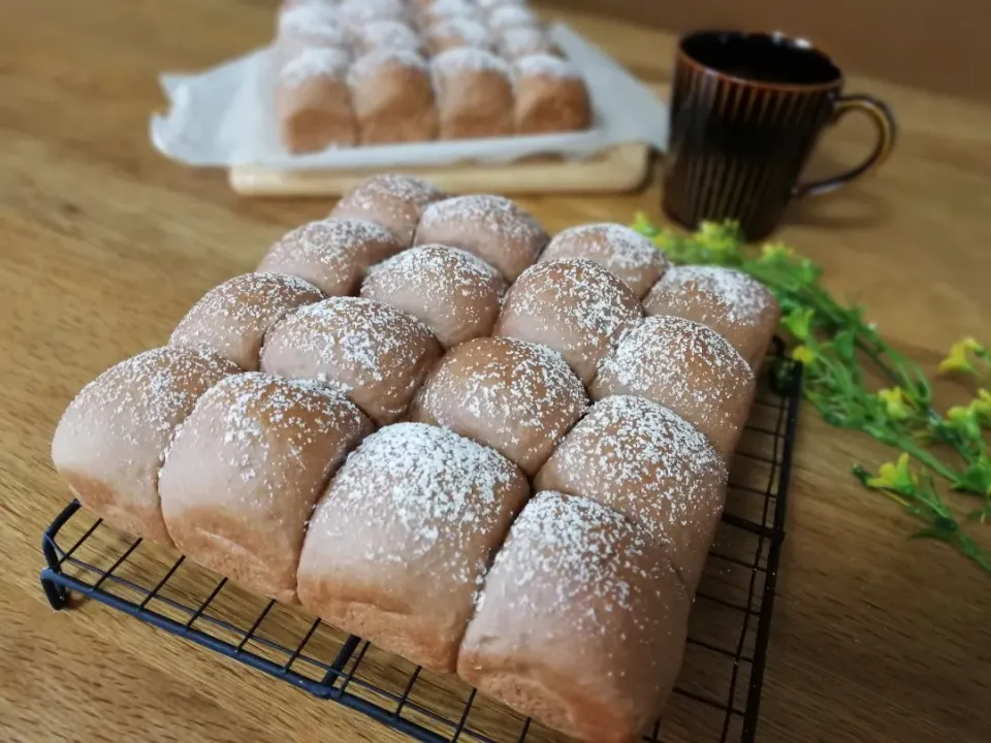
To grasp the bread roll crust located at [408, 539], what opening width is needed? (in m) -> 0.056 m
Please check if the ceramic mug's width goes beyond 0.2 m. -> No
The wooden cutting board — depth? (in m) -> 0.635 m
